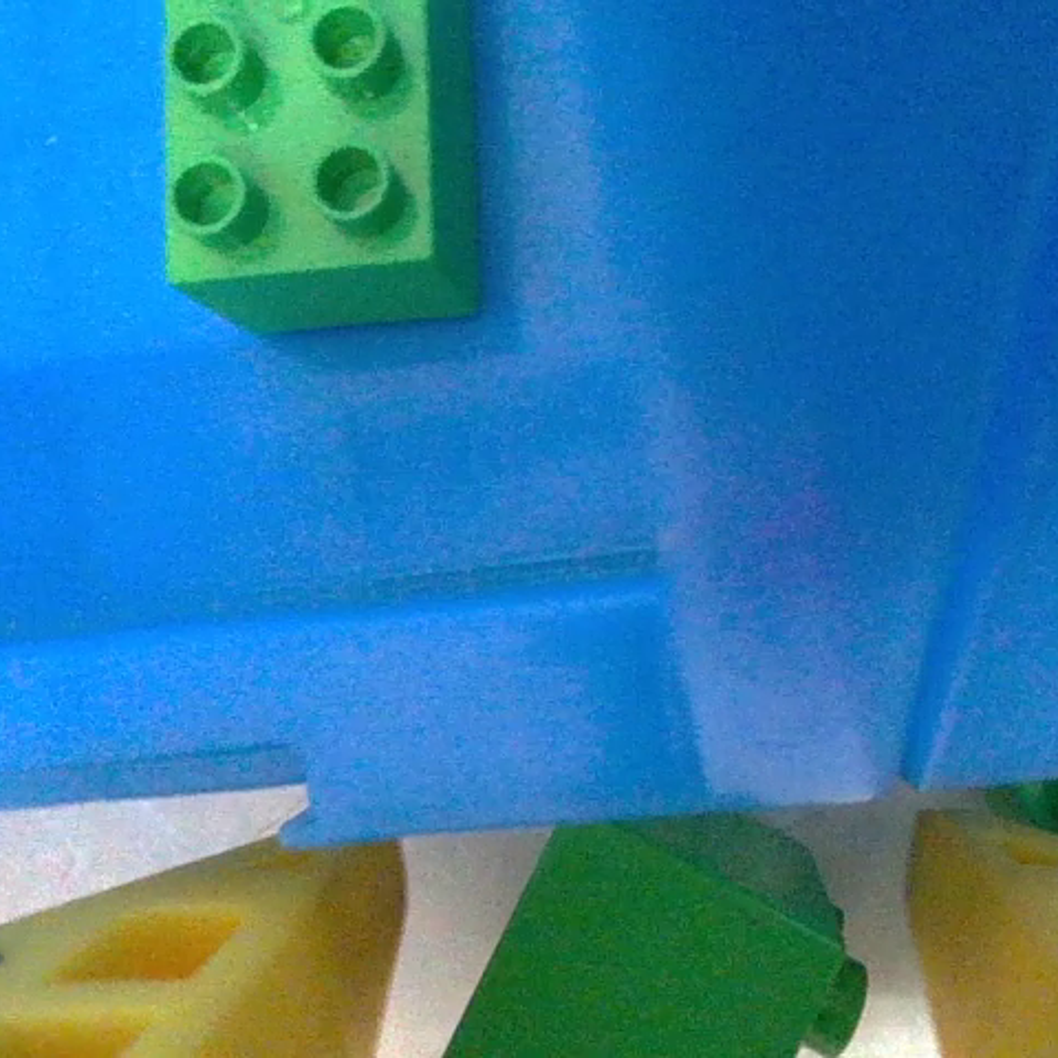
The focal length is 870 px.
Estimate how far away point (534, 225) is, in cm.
11.3
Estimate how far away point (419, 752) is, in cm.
5.6
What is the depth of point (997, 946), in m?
0.07
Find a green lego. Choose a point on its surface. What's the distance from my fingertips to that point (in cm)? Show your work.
Where the fingertips would meet: at (654, 859), depth ≈ 9.3 cm
Green lego: at (627, 937), depth ≈ 8.0 cm
Forward = object depth - fingertip depth = 8.0 - 9.3 = -1.3 cm
Right of the fingertips ≈ -0.3 cm
Down from the fingertips ≈ 0.2 cm
Distance = √(forward² + right² + down²) = √((-1.3)² + (-0.3)² + 0.2²) = 1.3 cm
